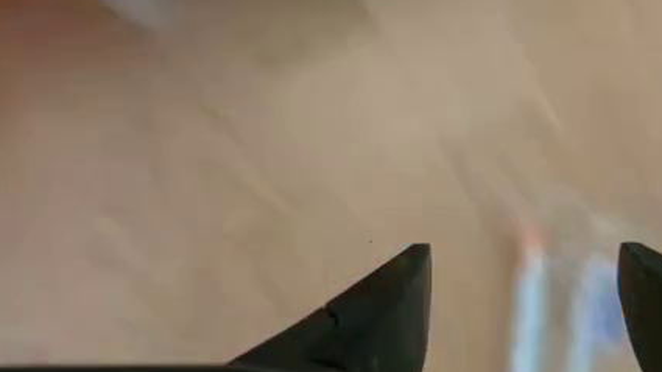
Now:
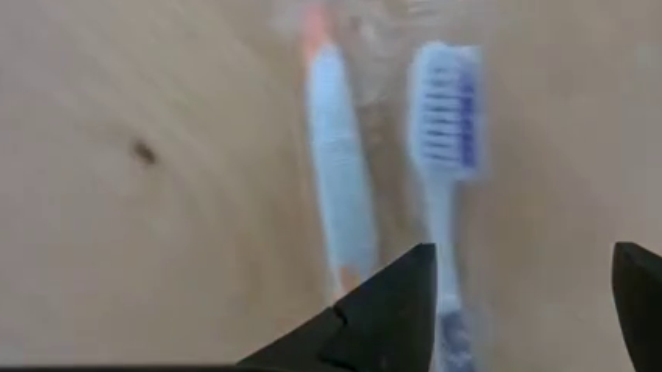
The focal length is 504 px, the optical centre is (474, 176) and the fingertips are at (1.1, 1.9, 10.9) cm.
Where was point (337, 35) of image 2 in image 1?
[546, 243]
